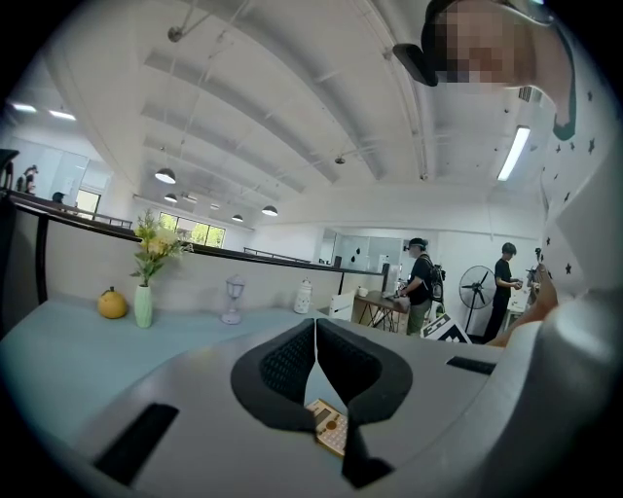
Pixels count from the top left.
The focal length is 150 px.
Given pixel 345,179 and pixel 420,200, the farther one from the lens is pixel 345,179.
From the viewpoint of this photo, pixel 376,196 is 3.77 meters away.
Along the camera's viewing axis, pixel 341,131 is 2.44 meters out.
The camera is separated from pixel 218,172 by 4.02 meters.
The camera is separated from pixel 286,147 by 3.22 meters.
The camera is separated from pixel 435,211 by 2.75 meters.
